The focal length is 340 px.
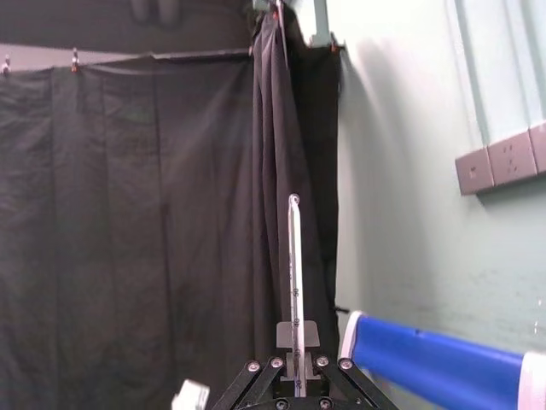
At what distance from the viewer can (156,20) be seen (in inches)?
108.08

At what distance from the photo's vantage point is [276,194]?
1022mm

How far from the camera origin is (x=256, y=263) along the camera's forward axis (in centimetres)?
106.2

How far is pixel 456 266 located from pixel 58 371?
1.266 meters

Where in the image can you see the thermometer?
[293,273]

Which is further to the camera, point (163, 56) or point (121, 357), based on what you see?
point (163, 56)

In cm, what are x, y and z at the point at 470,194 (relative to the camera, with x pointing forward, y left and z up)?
(73.2, -42.6, 3.5)

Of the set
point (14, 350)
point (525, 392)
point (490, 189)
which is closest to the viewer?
point (525, 392)

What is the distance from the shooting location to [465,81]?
77.5 cm

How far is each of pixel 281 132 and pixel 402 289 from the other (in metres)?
0.596

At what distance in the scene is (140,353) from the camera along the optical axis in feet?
3.718

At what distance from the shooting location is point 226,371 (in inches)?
44.74

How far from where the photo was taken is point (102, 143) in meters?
1.228

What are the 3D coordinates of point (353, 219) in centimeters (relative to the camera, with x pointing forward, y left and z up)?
(128.9, -29.6, -3.3)

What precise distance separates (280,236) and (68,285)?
77.3 cm

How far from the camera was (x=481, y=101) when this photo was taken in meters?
0.736

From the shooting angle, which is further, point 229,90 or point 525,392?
point 229,90

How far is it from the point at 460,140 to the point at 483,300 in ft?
1.222
